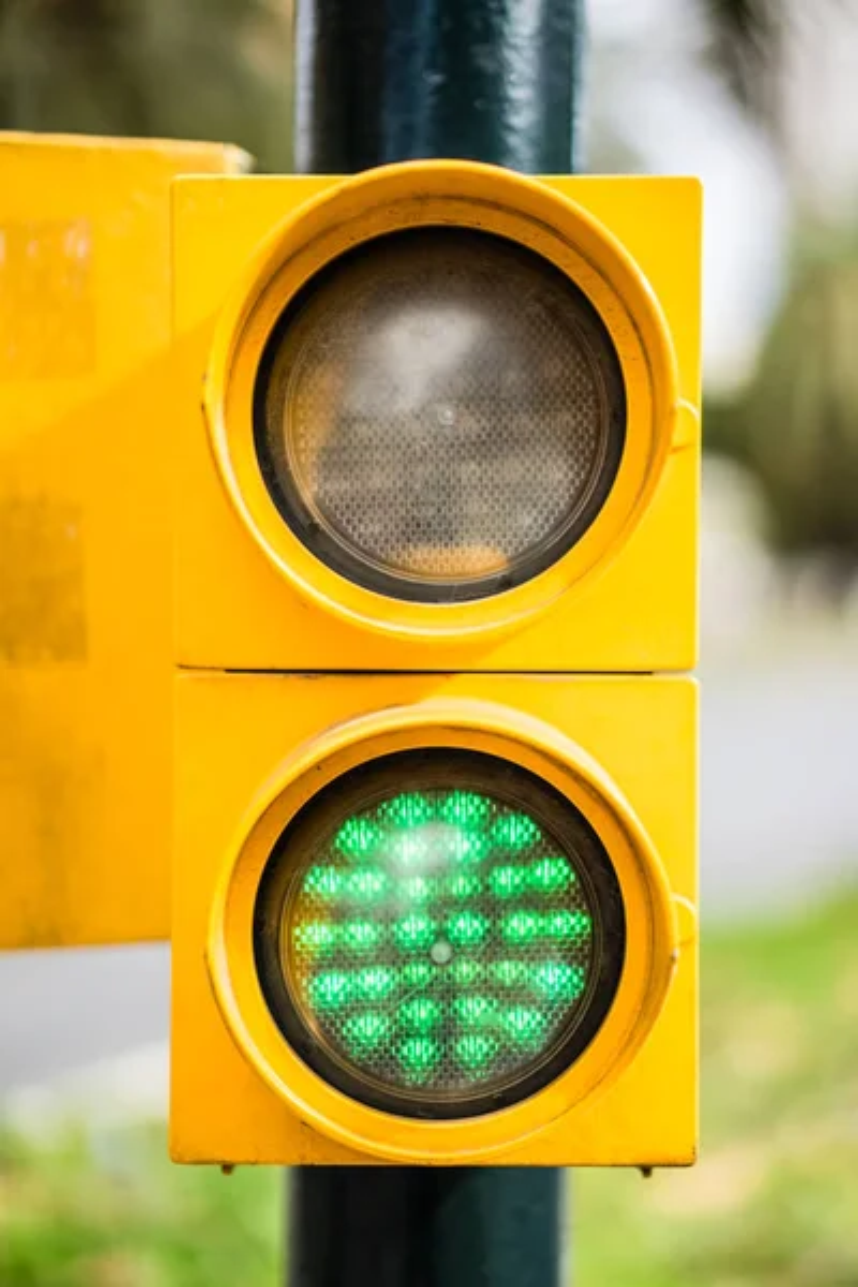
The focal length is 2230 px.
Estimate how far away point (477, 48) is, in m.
1.35
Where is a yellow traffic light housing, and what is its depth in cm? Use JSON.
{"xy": [438, 670], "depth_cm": 121.5}
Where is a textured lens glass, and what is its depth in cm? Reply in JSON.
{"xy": [440, 412], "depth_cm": 121.3}
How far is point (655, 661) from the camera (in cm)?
123.6
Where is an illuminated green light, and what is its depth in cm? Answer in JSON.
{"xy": [440, 940], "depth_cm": 122.6}
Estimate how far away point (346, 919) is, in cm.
122.6
